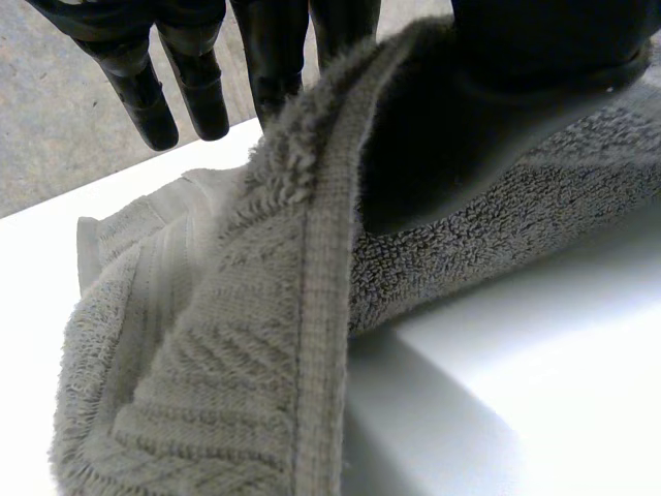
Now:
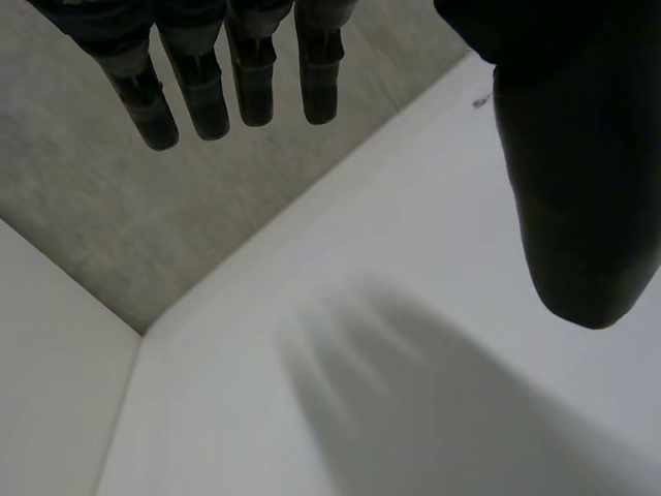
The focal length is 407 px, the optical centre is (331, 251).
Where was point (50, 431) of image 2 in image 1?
out of view
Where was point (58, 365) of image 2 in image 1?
out of view
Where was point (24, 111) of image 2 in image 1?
out of view
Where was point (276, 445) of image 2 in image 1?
out of view
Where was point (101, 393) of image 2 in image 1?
out of view
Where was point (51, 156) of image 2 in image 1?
out of view
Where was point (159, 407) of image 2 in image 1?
out of view
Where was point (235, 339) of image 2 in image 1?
out of view
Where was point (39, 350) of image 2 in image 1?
out of view
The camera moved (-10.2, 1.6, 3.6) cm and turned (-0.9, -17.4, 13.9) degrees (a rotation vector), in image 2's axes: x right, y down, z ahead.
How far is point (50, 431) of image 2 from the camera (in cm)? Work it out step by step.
Match in image 1: out of view, so can't triangulate
Depth by eye ≈ 36.7 cm
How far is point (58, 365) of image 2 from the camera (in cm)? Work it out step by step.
Match in image 1: out of view, so can't triangulate
Depth by eye ≈ 43.6 cm
